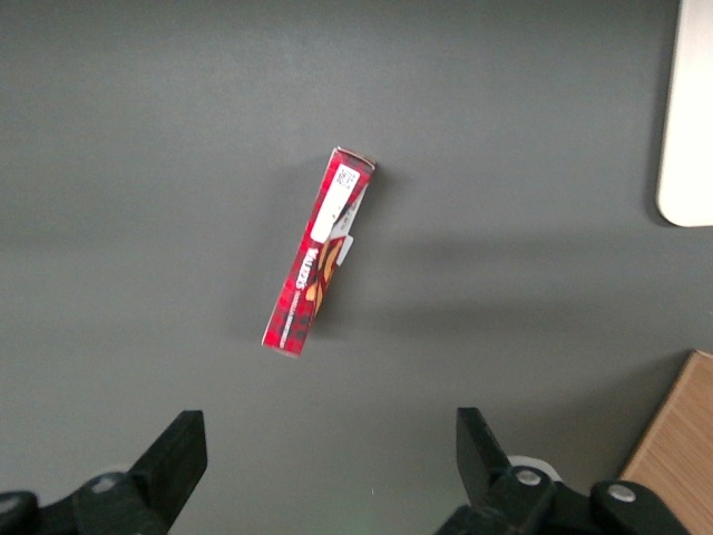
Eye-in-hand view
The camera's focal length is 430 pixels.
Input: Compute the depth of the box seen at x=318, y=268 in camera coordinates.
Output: 0.412 m
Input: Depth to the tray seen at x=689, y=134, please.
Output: 0.458 m
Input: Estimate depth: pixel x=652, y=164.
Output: 0.471 m
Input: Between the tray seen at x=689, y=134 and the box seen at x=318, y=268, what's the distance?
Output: 0.419 m
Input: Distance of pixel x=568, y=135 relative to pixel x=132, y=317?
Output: 0.565 m
